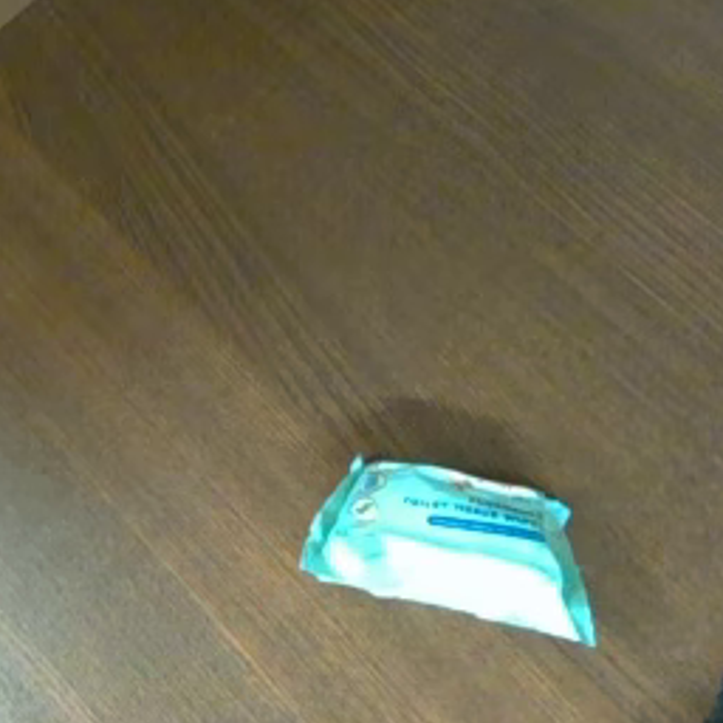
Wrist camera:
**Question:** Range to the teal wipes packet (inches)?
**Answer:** About 15.3in.

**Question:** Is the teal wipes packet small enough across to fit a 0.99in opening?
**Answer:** No.

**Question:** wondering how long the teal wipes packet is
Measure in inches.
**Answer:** About 4.5in.

